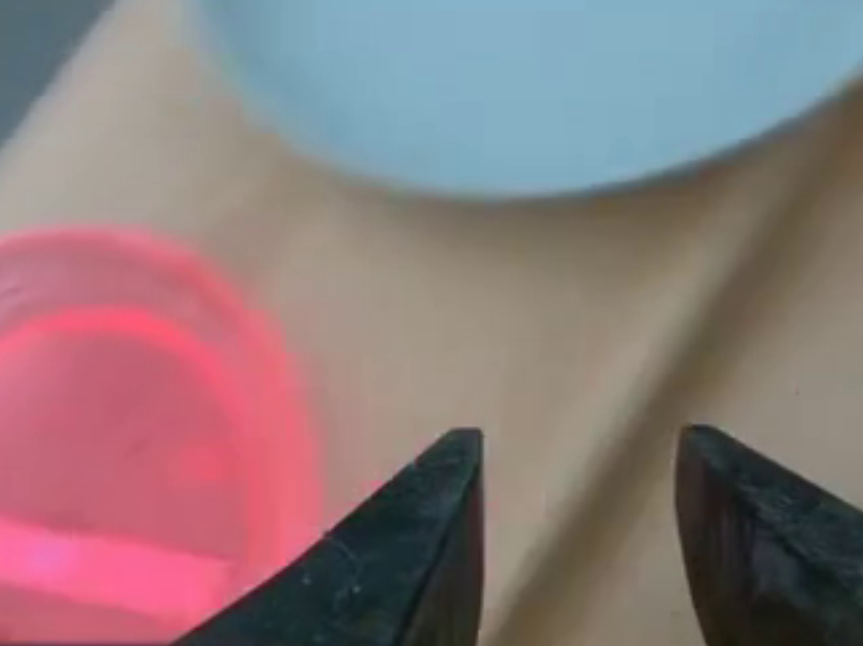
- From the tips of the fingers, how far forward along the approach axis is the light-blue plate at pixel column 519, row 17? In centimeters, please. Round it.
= 11
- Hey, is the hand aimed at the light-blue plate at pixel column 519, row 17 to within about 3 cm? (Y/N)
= N
